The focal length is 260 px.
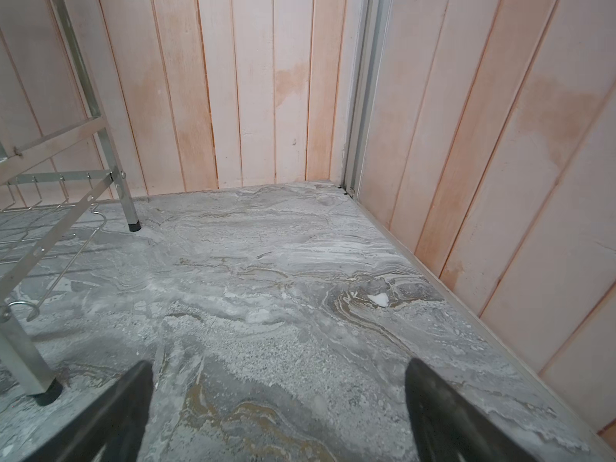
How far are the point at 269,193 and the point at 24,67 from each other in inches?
16.53

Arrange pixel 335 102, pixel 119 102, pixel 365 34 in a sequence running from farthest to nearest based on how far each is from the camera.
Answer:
pixel 335 102, pixel 365 34, pixel 119 102

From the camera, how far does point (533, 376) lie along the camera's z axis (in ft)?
0.967

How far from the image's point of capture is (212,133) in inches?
18.44

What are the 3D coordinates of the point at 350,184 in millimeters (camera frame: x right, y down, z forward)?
(86, -94, 572)

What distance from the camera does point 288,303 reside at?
0.275m

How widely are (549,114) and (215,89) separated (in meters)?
0.441

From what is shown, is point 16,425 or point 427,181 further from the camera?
point 427,181

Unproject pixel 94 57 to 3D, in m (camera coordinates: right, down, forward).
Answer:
(-0.335, -0.255, 0.362)

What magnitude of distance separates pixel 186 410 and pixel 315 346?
113 millimetres

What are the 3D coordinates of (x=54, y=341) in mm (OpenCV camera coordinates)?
(-232, 95, 211)

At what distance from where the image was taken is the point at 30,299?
0.245 metres

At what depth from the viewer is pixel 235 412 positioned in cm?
18.6

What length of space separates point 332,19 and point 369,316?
452 millimetres

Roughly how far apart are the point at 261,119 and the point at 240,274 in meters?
0.307

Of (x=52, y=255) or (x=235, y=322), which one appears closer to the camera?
(x=235, y=322)

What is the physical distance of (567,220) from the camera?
0.853 ft

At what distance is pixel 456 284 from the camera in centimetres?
37.6

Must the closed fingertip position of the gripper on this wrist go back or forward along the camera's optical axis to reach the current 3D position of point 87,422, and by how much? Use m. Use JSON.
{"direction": "back", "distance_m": 0.039}

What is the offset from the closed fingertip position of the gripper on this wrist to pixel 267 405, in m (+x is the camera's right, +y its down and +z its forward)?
(-0.018, 0.074, 0.098)

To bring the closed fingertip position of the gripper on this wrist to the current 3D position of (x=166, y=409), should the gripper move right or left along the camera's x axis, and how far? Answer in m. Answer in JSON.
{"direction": "left", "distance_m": 0.092}

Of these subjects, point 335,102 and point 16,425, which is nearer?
point 16,425

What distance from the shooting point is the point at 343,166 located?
0.576m

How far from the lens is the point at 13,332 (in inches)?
5.73

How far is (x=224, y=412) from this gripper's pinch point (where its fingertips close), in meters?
0.128

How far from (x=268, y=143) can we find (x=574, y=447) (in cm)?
50.1

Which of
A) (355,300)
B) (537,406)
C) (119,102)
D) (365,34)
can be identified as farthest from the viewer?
(365,34)
